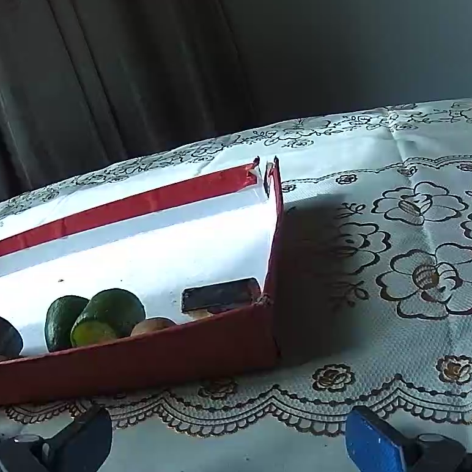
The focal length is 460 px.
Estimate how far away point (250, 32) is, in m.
1.129
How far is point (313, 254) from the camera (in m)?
0.275
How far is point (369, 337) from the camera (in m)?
0.200
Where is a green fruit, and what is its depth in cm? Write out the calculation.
Pixel: (109, 317)
Opposite edges: (75, 322), (144, 307)
Span in the image = sqrt((144 - 75)^2 + (322 - 307)^2) = 71 px
Physical span ≈ 3.7 cm
Depth = focal length * physical span / span in the image = 460 * 3.7 / 71 = 24.0 cm
